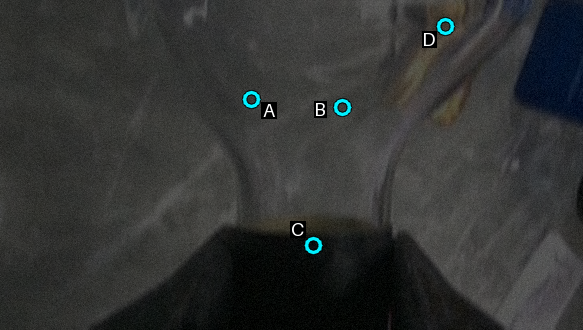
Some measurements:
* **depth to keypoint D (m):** 0.135
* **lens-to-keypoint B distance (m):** 0.134
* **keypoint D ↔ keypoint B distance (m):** 0.027
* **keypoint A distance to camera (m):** 0.132
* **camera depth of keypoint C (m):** 0.127
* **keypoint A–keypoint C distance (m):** 0.030
